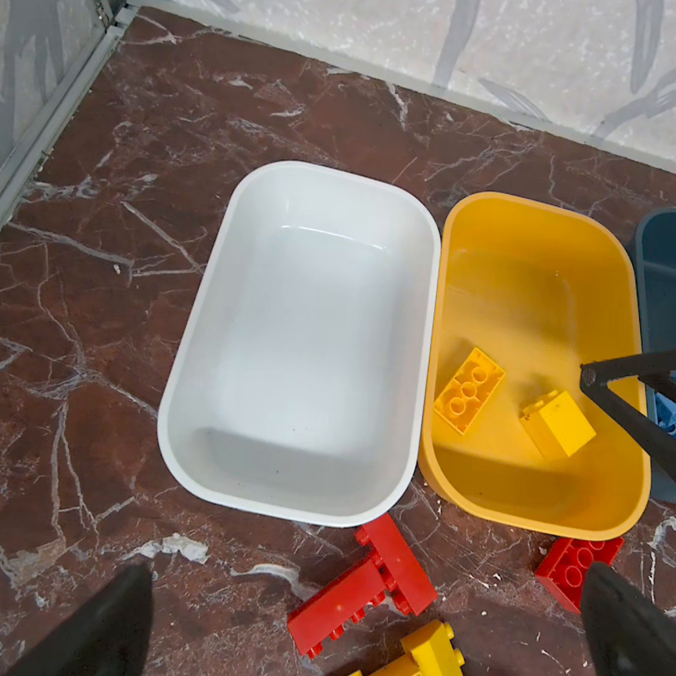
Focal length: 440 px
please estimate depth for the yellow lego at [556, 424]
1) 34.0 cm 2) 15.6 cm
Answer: 1
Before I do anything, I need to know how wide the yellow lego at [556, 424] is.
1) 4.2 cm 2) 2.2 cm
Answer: 1
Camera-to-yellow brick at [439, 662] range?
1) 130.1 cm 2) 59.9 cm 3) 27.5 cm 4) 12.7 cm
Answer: 3
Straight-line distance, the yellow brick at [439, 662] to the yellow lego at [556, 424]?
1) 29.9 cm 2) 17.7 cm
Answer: 2
